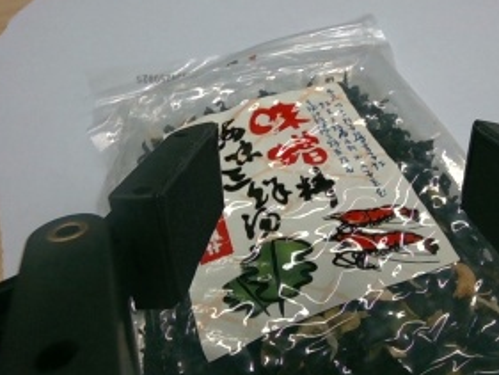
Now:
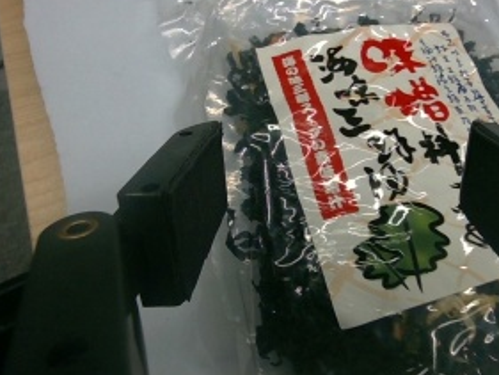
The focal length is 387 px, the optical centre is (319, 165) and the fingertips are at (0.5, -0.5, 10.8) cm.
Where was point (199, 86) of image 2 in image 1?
[115, 173]
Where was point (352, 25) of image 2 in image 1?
[245, 100]
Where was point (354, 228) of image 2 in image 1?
[226, 268]
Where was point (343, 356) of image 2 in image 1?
out of view
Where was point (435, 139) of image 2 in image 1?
[312, 180]
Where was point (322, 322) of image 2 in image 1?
[192, 357]
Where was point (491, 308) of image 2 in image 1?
[356, 324]
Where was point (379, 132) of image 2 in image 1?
[258, 183]
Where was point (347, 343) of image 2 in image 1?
out of view
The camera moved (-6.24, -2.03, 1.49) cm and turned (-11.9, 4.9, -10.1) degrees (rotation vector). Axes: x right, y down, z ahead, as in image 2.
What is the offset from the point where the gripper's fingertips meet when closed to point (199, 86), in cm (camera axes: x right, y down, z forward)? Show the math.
Match in image 1: (115, 173)
Lens distortion: small
Without the rotation = (115, 173) rotated by (11.9, -4.9, 10.1) degrees = (73, 48)
Shift in x = 73 - 199 = -126 px
Pixels from centre = 73 - 319 = -246 px
Depth = (focal length * move right - pixels from centre * move ahead) / shift = (387 * (-6.24) - (-246) * 1.49) / (-126) = (-2414.88 - (-366.54)) / (-126) = -2048.34 / (-126) = 16.3 cm
Right of the camera = (x - centre x) * depth / focal length = (199 - 319) * 16.3 / 387 = -5.1 cm
Down from the camera = (y - centre y) * depth / focal length = (86 - 165) * 16.3 / 387 = -3.3 cm
From the fingertips = (right, down, depth) - fingertips = (-5.1, -3.3, 16.3) - (0.5, -0.5, 10.8) = (-5.6, -2.8, 5.5) cm
Would the fingertips close on that exact spot? no
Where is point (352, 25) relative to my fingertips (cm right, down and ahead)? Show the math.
Match in image 1: (245, 100)
Lens distortion: small
Without the rotation = (245, 100) rotated by (11.9, -4.9, 10.1) degrees = (225, -5)
Shift in x = 225 - 352 = -127 px
Pixels from centre = 225 - 319 = -94 px
Depth = (focal length * move right - pixels from centre * move ahead) / shift = (387 * (-6.24) - (-94) * 1.49) / (-127) = (-2414.88 - (-140.06)) / (-127) = -2274.82 / (-127) = 17.9 cm
Right of the camera = (x - centre x) * depth / focal length = (352 - 319) * 17.9 / 387 = 1.5 cm
Down from the camera = (y - centre y) * depth / focal length = (25 - 165) * 17.9 / 387 = -6.5 cm
From the fingertips = (right, down, depth) - fingertips = (1.5, -6.5, 17.9) - (0.5, -0.5, 10.8) = (1.0, -6.0, 7.1) cm
Would the fingertips close on that exact spot? no
